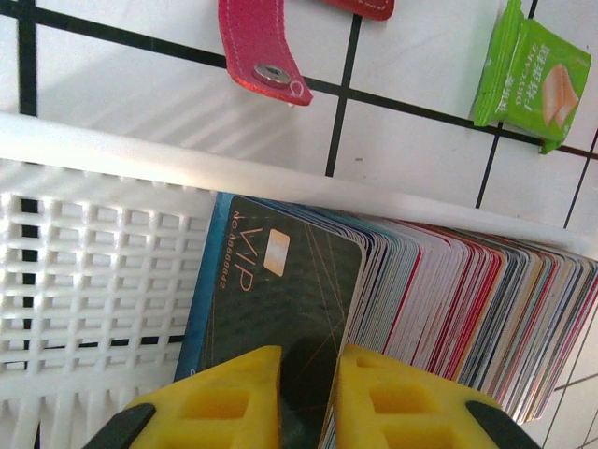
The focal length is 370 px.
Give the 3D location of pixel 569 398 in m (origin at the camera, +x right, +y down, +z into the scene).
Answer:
(0.257, 0.161, 0.348)

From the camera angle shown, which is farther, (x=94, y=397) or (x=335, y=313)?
(x=94, y=397)

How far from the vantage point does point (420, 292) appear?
0.110 meters

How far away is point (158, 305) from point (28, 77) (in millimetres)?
77

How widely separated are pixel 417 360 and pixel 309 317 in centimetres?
5.2

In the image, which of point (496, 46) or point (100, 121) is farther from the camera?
point (496, 46)

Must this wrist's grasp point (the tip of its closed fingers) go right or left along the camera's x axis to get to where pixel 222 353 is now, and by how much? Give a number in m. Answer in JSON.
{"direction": "left", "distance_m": 0.024}

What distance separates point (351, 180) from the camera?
0.156 metres

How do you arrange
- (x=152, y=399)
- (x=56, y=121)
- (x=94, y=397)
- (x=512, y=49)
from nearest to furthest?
(x=152, y=399) < (x=56, y=121) < (x=94, y=397) < (x=512, y=49)

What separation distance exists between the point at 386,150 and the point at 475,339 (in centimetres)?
8.3

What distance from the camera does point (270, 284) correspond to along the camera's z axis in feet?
0.310

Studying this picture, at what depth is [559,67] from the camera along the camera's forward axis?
176 mm

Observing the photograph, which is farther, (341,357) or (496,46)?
(496,46)

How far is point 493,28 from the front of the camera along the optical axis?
168 millimetres

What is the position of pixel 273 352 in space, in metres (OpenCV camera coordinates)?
(-0.006, 0.028, 0.085)

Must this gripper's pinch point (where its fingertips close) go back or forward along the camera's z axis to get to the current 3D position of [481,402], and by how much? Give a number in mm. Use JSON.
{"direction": "back", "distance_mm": 31}

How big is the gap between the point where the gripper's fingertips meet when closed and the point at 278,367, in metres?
0.017

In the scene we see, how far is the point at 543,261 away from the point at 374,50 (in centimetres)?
10.4

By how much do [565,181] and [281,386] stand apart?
238 millimetres

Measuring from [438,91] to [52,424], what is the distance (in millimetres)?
199

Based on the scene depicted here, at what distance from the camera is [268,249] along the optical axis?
0.095 meters

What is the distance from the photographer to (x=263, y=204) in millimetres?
98

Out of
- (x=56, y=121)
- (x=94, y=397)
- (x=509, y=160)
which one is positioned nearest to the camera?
(x=56, y=121)

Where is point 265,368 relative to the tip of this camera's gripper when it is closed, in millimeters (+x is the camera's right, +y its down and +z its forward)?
(-9, -5, -16)

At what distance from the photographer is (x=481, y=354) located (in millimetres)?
137

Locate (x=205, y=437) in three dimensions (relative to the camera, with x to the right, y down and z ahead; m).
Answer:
(-0.015, 0.033, 0.059)

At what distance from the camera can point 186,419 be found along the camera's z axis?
60 millimetres
